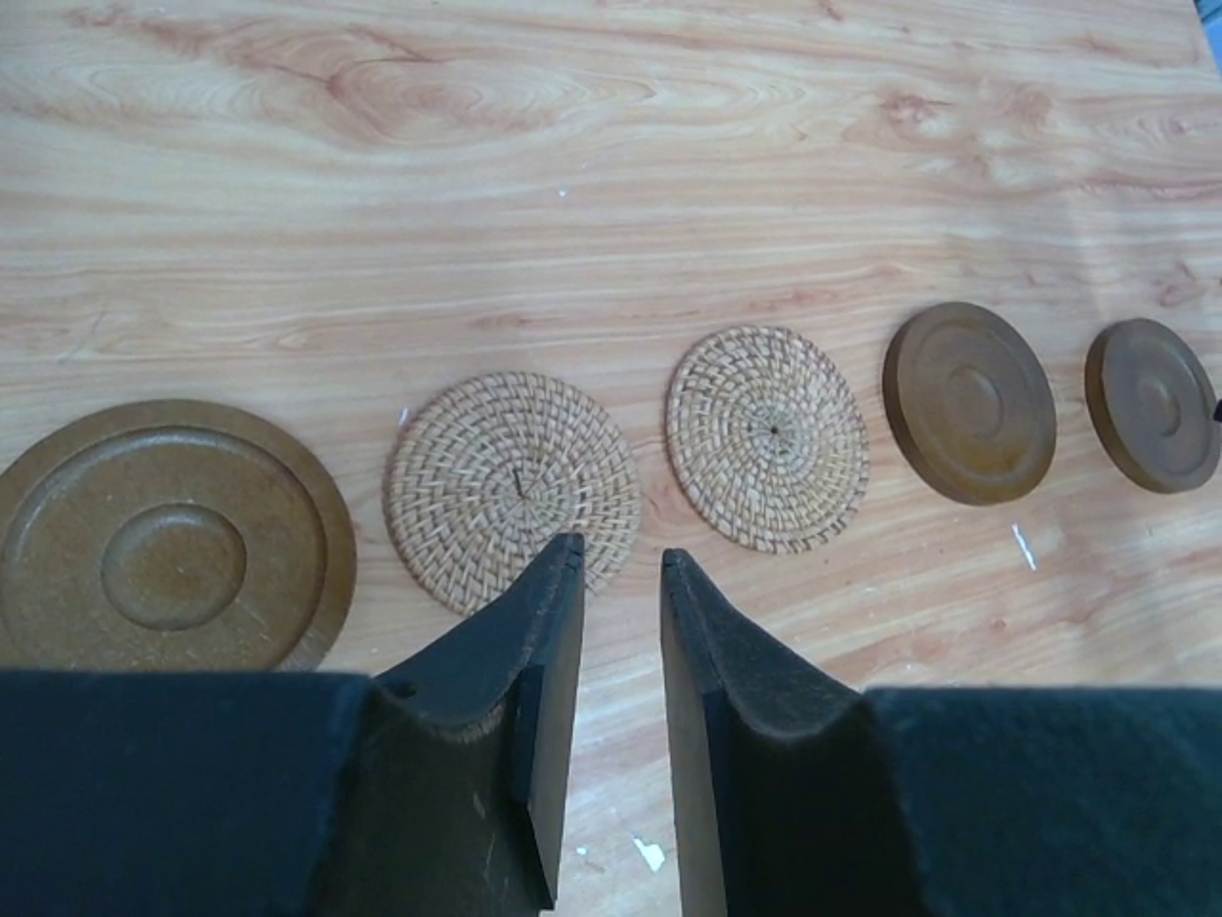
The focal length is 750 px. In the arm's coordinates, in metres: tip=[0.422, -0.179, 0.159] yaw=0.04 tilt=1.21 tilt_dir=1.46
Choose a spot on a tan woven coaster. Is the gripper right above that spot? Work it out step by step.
Tan woven coaster: at (766, 430)
Going straight down, the gripper lands at: (480, 618)
Offset right in the picture ≈ 0.122 m
Offset up in the picture ≈ 0.090 m
Picture right, in the arm's axes = (cos(yaw), sin(yaw)) = (cos(0.04), sin(0.04)) = (0.999, 0.040)
Picture up, in the arm's axes = (-sin(yaw), cos(yaw)) = (-0.040, 0.999)
Move = offset right × picture right + offset up × picture up = 0.122 × (0.999, 0.040) + 0.090 × (-0.040, 0.999) = (0.118, 0.095) m
Target = tip + move = (0.422, -0.179) + (0.118, 0.095) = (0.540, -0.084) m
Length of the move = √(0.118² + 0.095²) = 0.151 m
Lined up (within 0.02 m)? 0.151 ≥ 0.02, so no
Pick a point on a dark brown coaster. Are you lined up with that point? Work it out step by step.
Dark brown coaster: at (965, 383)
Going straight down, the gripper lands at: (480, 618)
Offset right in the picture ≈ 0.242 m
Offset up in the picture ≈ 0.134 m
Picture right, in the arm's axes = (cos(yaw), sin(yaw)) = (cos(0.04), sin(0.04)) = (0.999, 0.040)
Picture up, in the arm's axes = (-sin(yaw), cos(yaw)) = (-0.040, 0.999)
Move = offset right × picture right + offset up × picture up = 0.242 × (0.999, 0.040) + 0.134 × (-0.040, 0.999) = (0.236, 0.144) m
Target = tip + move = (0.422, -0.179) + (0.236, 0.144) = (0.658, -0.035) m
Length of the move = √(0.236² + 0.144²) = 0.276 m
Lined up (within 0.02 m)? 0.276 ≥ 0.02, so no
